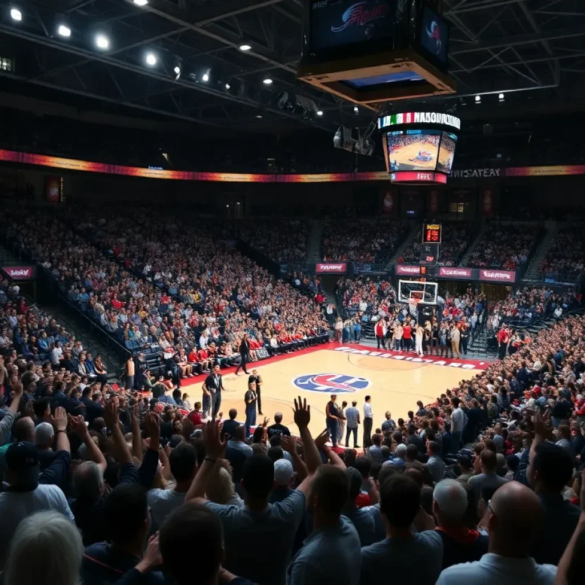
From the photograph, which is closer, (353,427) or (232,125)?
(353,427)

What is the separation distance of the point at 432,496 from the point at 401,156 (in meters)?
16.8

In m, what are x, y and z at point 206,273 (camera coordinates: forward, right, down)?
(28.88, -4.23, -0.91)

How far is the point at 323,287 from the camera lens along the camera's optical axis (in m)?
34.4

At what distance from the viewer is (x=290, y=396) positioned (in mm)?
18797

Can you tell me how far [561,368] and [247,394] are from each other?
8.27 meters

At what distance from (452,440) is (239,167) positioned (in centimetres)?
2807

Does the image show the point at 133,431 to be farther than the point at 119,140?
No

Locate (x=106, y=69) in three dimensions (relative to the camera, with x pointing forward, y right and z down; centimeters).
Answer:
(2494, -790, -948)

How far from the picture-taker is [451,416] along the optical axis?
11859mm

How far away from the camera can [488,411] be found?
41.0ft

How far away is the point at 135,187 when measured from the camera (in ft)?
123

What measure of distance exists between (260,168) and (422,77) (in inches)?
1166

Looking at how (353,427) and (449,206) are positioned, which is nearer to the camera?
(353,427)

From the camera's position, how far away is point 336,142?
75.2ft

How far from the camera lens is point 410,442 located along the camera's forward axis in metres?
9.02

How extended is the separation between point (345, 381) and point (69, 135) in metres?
21.5

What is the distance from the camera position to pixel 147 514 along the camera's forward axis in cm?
276

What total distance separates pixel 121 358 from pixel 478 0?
51.2 ft

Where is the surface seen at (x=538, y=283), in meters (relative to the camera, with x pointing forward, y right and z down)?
(28.77, 12.05, -0.43)

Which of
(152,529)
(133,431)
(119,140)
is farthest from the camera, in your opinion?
(119,140)

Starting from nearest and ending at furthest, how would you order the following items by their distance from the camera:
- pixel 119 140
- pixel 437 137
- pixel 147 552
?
pixel 147 552 < pixel 437 137 < pixel 119 140

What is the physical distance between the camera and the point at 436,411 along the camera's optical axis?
12.1 m
